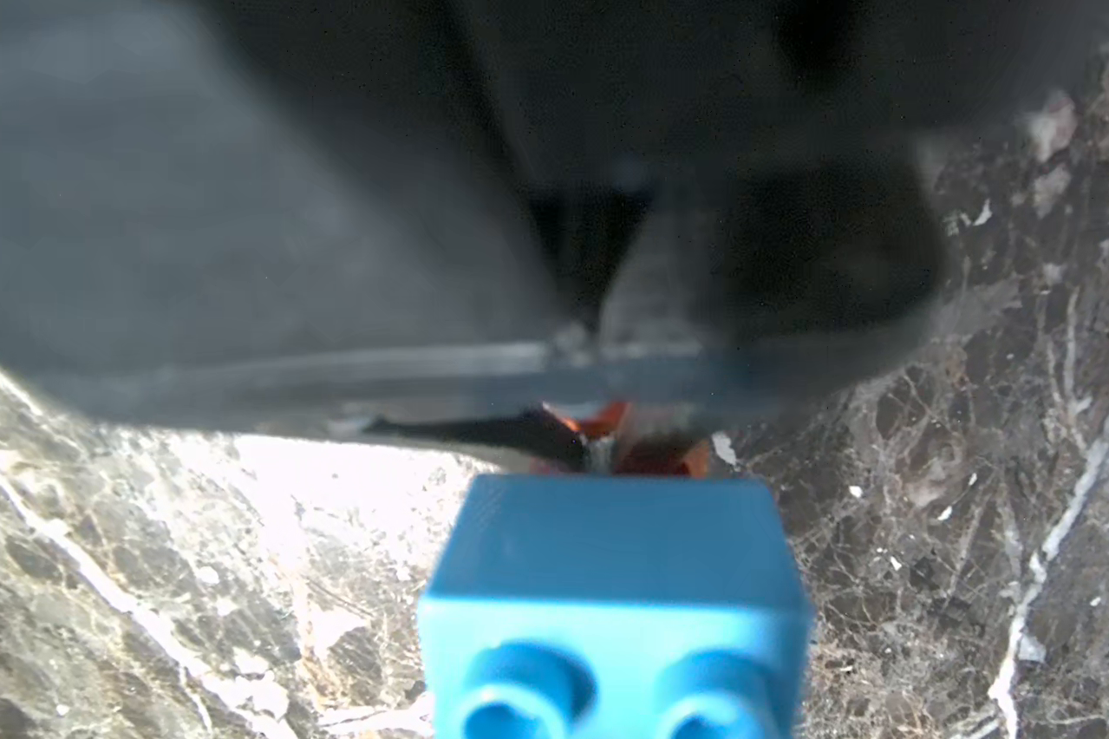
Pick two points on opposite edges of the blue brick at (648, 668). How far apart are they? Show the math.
Physical size ~ 3.1 cm
Edge pixels: (425, 668), (802, 668)
Size in pixels = 802 - 425 = 377 px
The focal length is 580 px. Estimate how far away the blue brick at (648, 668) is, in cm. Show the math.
Distance = focal length * physical size / size in pixels = 580 * 3.1 / 377 = 4.8 cm
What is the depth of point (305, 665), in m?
0.18
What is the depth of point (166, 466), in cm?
15.2
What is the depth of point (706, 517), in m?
0.06
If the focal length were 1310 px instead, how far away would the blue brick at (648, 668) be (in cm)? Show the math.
Distance = focal length * physical size / size in pixels = 1310 * 3.1 / 377 = 10.8 cm
